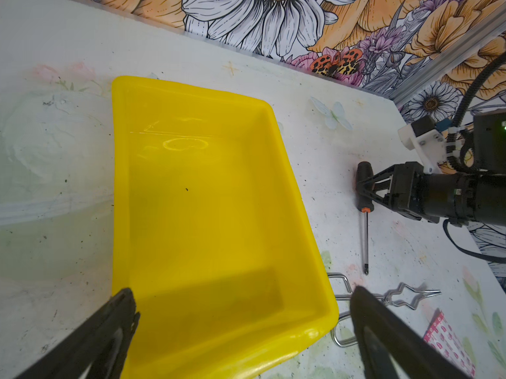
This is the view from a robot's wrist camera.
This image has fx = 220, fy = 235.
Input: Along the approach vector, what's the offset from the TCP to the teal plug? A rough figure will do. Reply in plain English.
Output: I don't see any teal plug in this image.
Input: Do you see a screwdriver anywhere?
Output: yep
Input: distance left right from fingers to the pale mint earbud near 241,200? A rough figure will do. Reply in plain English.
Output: No pale mint earbud in view, so I can't say.
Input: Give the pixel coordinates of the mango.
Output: This image doesn't seem to have a mango in it.
